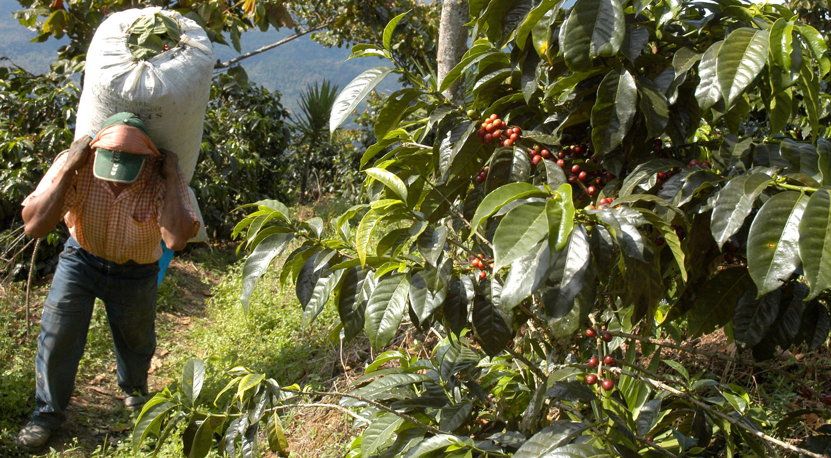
Operator: For this image, determine the depth of the man carrying sack seen at (105, 260). In meters, please.
Robot: The depth is 2.96 meters.
Operator: For this image, determine the depth of the orange checkered shirt. In meters, please.
Robot: The depth is 2.87 meters.
Operator: For this image, determine the depth of the white woven sack seen at (151, 86). In meters, please.
Robot: The depth is 2.80 meters.
Operator: For this image, determine the depth of the spot at pixel (45, 379). In meters, please.
Robot: The depth is 2.85 meters.
Operator: For this image, determine the depth of the blue jeans. In meters, please.
Robot: The depth is 2.89 meters.
